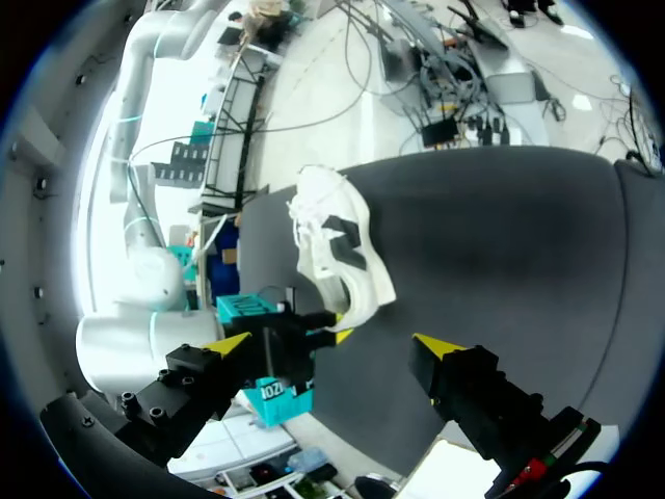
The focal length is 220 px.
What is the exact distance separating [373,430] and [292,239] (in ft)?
1.804

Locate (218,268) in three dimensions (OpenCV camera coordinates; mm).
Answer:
(-1449, 173, 2511)

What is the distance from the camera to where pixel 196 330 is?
0.186 meters

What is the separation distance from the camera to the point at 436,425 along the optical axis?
27.9 centimetres

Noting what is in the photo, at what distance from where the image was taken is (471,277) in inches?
10.61

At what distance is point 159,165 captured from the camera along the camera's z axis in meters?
1.828

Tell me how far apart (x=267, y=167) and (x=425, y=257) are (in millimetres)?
2570

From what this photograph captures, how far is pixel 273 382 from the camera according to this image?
0.457 meters

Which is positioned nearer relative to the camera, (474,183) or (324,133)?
(474,183)

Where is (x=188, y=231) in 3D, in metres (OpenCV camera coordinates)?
(-2.015, -0.331, 2.571)

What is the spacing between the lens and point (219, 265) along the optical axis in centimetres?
251.6

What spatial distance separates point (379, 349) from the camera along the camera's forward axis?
0.389 metres

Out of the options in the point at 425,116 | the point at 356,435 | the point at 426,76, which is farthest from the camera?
the point at 425,116

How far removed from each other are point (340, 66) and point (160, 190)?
2661 millimetres

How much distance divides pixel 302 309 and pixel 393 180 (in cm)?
39.8

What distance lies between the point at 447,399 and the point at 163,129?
134.60 inches

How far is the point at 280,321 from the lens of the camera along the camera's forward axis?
0.236 m

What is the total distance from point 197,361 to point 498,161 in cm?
37.3

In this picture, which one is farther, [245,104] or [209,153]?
[245,104]

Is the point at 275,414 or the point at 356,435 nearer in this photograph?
the point at 356,435

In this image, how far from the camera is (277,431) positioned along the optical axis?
2294 millimetres

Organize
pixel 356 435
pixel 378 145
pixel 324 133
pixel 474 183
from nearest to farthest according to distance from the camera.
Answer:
pixel 474 183
pixel 356 435
pixel 378 145
pixel 324 133

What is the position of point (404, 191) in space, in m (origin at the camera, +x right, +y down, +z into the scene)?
(0.122, -0.108, 0.351)
